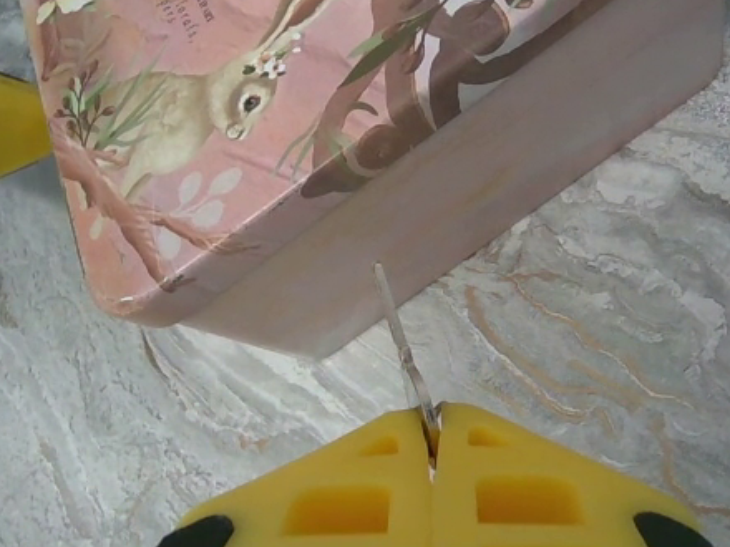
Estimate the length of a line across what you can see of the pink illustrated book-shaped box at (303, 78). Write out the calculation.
Real size ≈ 20.3 cm
Opposite edges: (38, 78), (710, 78)
Apparent size = 710 − 38 = 672 px
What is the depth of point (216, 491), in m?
0.216
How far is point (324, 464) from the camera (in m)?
0.075
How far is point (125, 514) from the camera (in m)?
0.226
